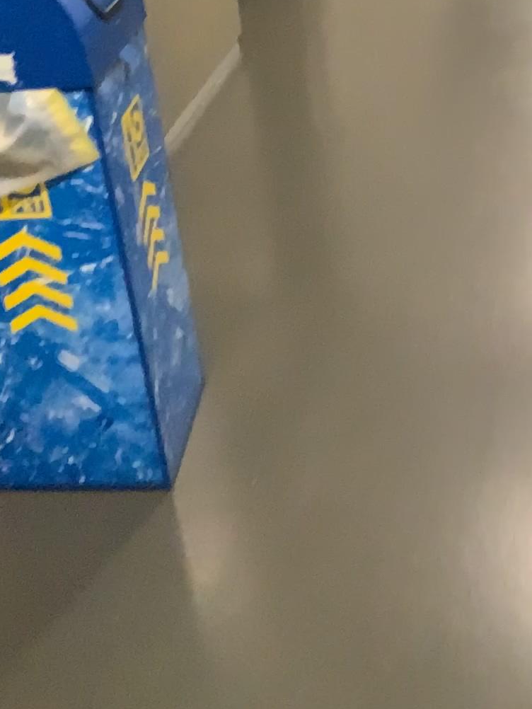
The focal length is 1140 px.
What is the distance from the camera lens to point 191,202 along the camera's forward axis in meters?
3.26

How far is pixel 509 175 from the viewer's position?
3.15 metres

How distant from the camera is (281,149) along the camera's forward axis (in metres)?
3.50

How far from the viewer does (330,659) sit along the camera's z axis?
6.13 ft

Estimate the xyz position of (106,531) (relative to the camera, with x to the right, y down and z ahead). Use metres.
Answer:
(-0.30, 0.33, 2.18)

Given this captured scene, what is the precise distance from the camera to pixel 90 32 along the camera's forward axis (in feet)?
6.08

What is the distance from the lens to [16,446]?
2280 mm

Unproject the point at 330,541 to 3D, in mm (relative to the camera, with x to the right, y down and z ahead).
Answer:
(113, 329, 2077)

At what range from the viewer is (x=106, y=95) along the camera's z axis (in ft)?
6.21

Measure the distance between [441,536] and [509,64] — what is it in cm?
230

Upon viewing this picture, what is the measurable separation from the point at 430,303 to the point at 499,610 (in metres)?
0.93

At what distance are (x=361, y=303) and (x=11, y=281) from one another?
3.11 ft

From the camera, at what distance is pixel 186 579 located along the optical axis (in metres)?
2.05

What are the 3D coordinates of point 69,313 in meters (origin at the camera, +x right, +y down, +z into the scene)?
(-0.36, -0.07, 2.08)

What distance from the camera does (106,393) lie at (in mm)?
2171

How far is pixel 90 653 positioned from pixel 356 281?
3.94 feet
